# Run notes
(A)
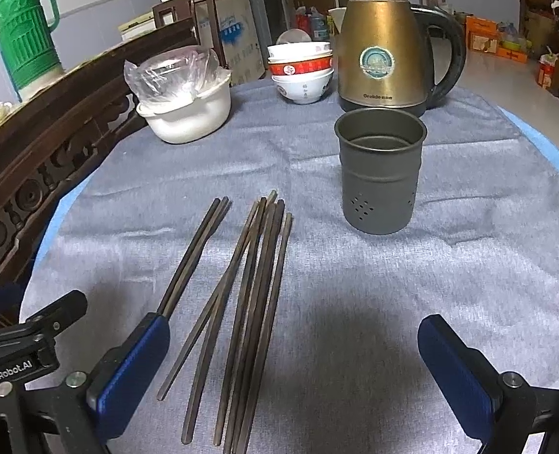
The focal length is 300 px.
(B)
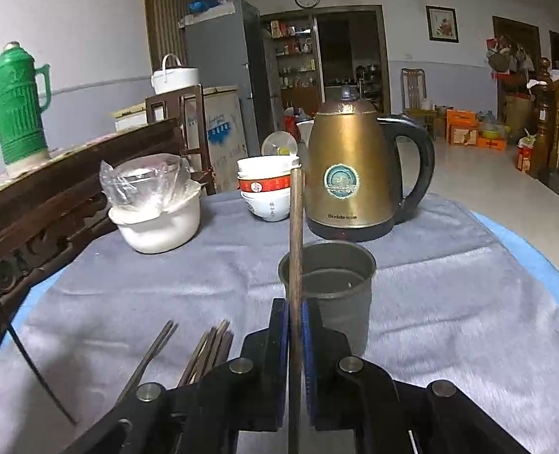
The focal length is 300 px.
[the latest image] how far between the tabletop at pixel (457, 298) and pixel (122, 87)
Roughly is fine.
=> The 3D distance between the tabletop at pixel (457, 298) and pixel (122, 87) comes to 94 inches.
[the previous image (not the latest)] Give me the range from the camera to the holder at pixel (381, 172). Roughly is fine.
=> The holder at pixel (381, 172) is at a depth of 9 inches.
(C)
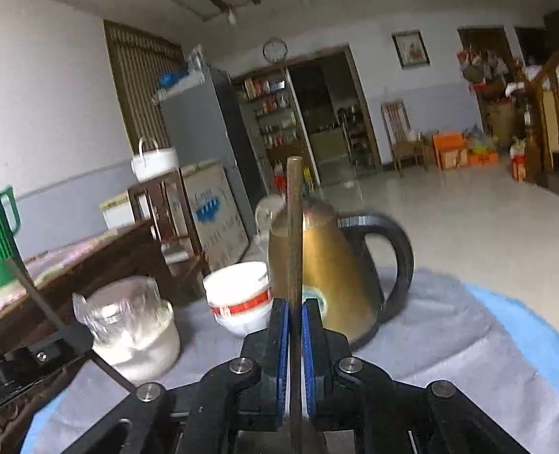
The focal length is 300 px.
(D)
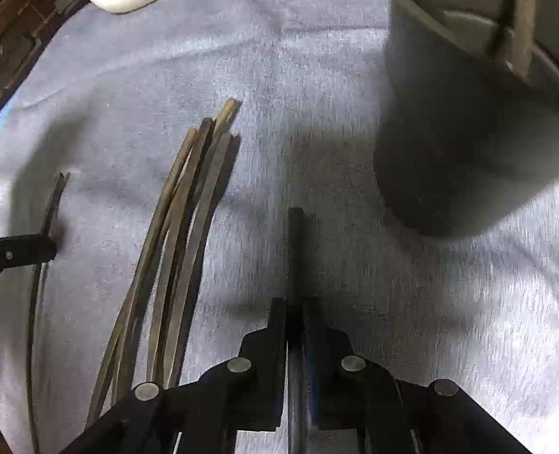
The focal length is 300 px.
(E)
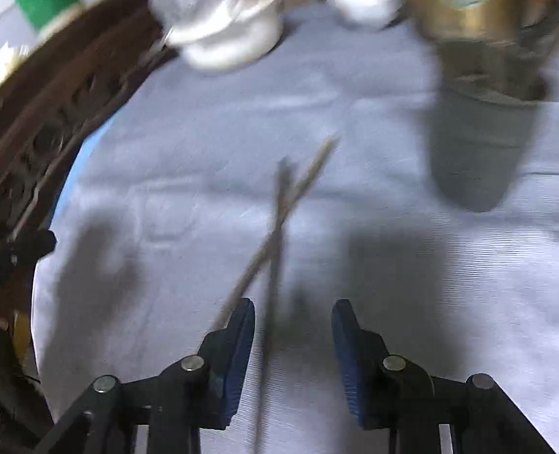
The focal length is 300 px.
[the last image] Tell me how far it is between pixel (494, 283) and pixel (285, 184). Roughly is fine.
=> The real-world distance between pixel (494, 283) and pixel (285, 184) is approximately 7 inches.
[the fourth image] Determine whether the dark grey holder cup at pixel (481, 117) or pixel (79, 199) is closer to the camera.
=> Of the two, the dark grey holder cup at pixel (481, 117) and pixel (79, 199), the one nearest the camera is the dark grey holder cup at pixel (481, 117).
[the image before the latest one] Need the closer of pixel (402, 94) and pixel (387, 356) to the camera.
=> The nearer to the camera, of pixel (402, 94) and pixel (387, 356), is pixel (402, 94).
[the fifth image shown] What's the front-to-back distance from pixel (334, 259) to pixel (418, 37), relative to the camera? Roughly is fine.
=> How much farther pixel (418, 37) is than pixel (334, 259) from the camera: 5 inches.
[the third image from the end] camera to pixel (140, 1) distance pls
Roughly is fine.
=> The distance from the camera to pixel (140, 1) is 83 inches.
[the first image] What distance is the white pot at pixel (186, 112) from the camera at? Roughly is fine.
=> The depth of the white pot at pixel (186, 112) is 18 inches.
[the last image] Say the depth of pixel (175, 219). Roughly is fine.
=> The camera is separated from pixel (175, 219) by 10 inches.
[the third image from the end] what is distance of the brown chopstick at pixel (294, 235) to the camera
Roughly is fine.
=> The photo places the brown chopstick at pixel (294, 235) at a depth of 5 inches.
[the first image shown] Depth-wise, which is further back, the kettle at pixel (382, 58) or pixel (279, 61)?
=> Seen from the camera, of the kettle at pixel (382, 58) and pixel (279, 61) the further one is pixel (279, 61).
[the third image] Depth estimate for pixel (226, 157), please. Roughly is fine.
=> Seen from the camera, pixel (226, 157) lies at a depth of 111 inches.
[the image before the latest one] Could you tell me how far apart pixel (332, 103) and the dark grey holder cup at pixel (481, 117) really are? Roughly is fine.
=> The distance separating pixel (332, 103) and the dark grey holder cup at pixel (481, 117) is roughly 5 inches.
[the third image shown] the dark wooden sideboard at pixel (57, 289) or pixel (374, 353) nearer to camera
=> The dark wooden sideboard at pixel (57, 289) and pixel (374, 353) differ in depth, and the closer of them is pixel (374, 353).
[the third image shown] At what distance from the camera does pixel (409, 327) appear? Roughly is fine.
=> The range from the camera to pixel (409, 327) is 16 inches.
